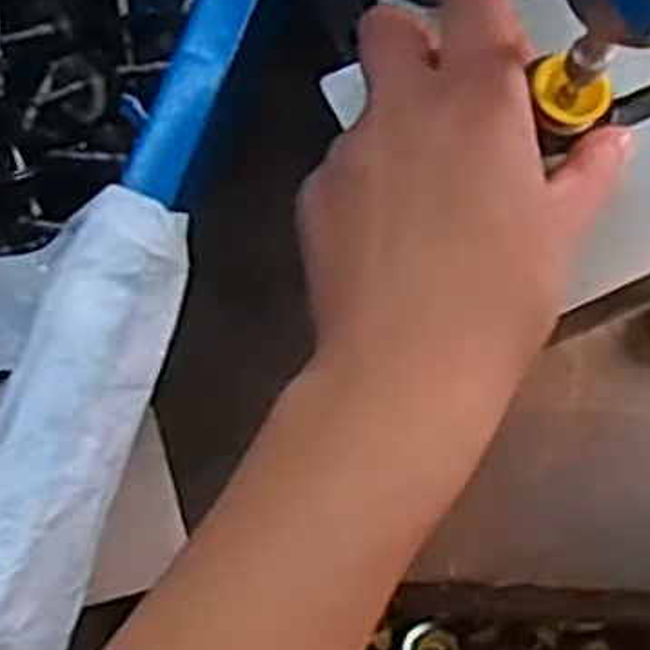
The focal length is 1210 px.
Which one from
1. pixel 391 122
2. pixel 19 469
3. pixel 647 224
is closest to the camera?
pixel 19 469

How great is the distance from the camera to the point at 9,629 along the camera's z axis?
0.952ft

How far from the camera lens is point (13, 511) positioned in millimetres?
292

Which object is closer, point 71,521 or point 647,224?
point 71,521

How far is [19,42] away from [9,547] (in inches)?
8.76

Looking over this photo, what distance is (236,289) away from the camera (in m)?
0.451

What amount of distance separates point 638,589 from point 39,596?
0.231 m

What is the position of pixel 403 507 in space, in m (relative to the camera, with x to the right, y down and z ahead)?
(0.019, 0.044, 0.296)

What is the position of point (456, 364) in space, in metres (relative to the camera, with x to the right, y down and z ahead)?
(0.034, 0.010, 0.312)

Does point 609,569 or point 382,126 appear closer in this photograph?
point 382,126

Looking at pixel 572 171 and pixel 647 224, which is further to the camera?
pixel 647 224

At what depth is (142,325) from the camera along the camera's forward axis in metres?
0.317

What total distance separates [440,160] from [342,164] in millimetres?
34

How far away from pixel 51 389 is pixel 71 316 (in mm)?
20

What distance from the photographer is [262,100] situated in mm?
450

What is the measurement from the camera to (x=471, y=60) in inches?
13.56

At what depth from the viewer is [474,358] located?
0.314 meters

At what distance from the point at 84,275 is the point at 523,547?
0.203 meters

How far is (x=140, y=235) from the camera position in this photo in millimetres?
315

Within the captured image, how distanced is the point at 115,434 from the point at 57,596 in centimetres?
4.3

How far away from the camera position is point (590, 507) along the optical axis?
0.443m

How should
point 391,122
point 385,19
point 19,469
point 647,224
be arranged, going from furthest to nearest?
point 647,224 > point 385,19 > point 391,122 > point 19,469

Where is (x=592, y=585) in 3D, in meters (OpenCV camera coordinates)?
(0.095, 0.093, 0.435)
